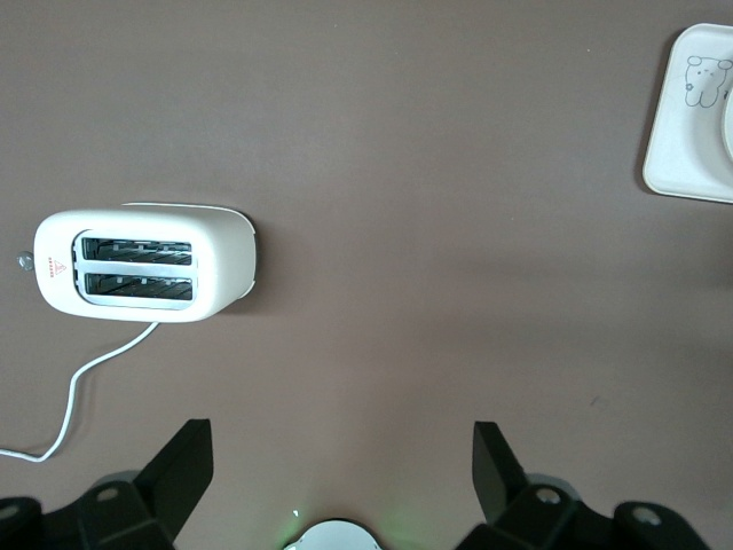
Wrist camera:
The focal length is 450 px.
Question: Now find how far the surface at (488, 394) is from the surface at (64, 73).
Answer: about 30.7 inches

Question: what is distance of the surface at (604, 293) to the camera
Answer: about 25.9 inches

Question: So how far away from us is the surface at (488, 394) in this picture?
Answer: about 27.4 inches

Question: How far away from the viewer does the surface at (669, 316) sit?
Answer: about 26.0 inches

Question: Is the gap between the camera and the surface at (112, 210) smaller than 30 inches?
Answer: yes

